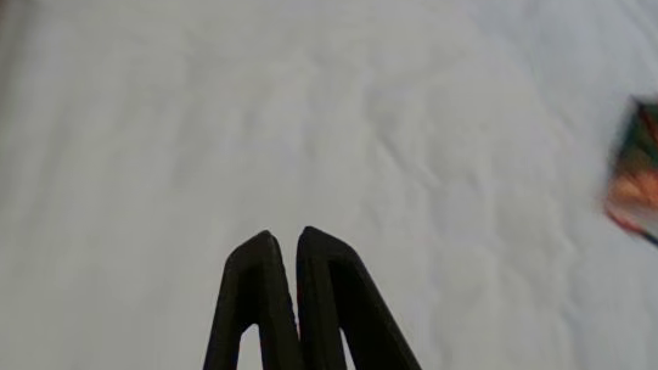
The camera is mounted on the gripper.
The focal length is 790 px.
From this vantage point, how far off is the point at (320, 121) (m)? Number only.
0.827
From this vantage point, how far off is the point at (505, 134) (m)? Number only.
0.845
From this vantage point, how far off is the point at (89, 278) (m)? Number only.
0.676
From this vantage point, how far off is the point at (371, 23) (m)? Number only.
0.923
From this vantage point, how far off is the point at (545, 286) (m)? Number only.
0.738
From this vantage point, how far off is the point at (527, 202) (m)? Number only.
0.793
